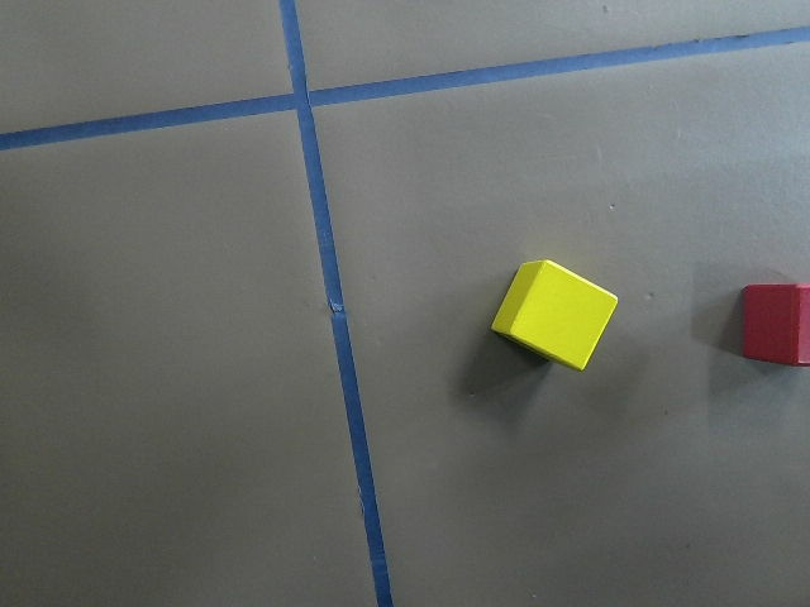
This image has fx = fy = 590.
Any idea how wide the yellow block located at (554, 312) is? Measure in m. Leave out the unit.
0.061
